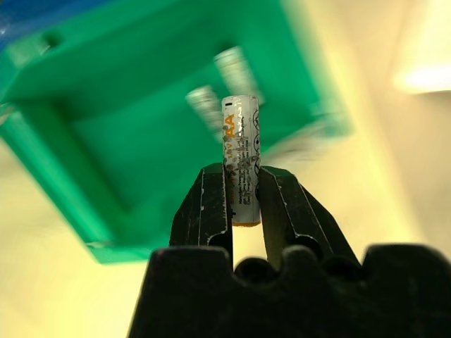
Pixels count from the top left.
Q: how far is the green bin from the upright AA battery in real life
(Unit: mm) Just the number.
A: 131
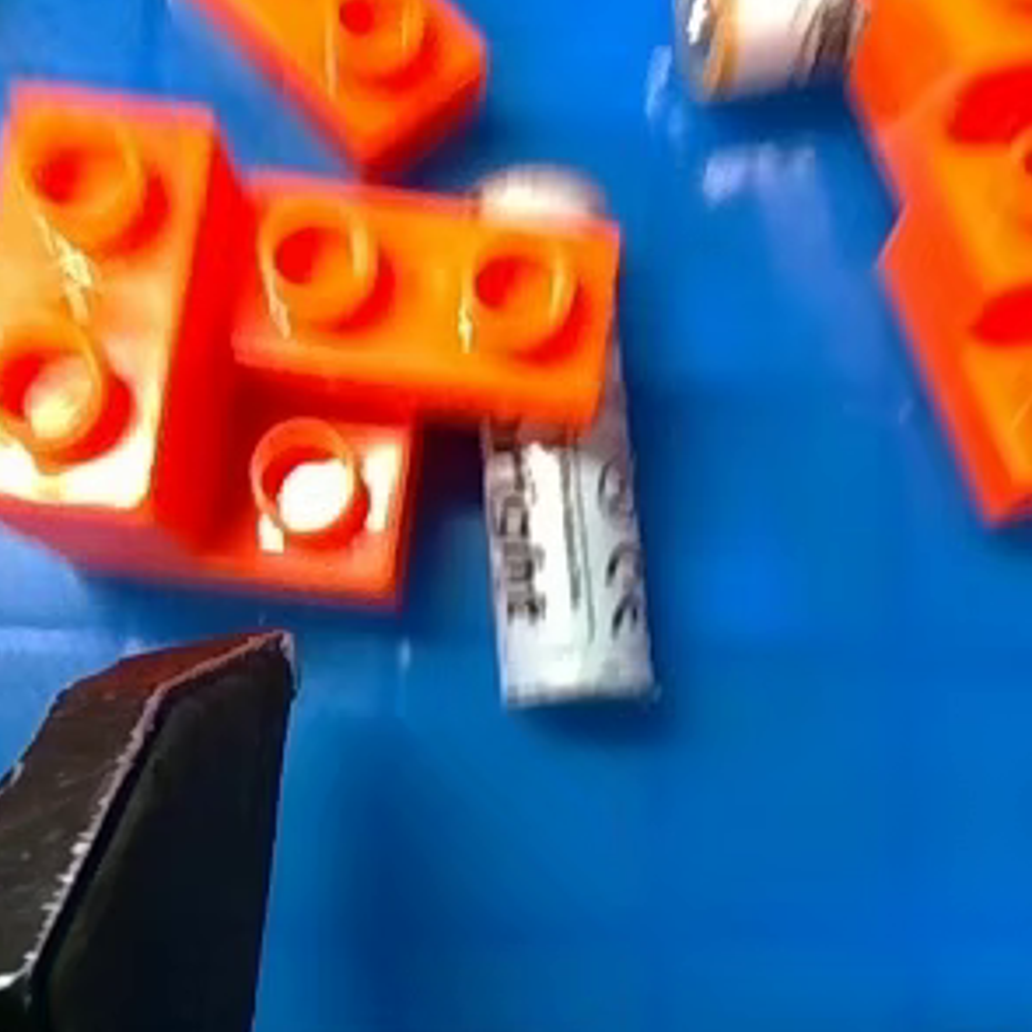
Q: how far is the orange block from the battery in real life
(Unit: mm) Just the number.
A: 24
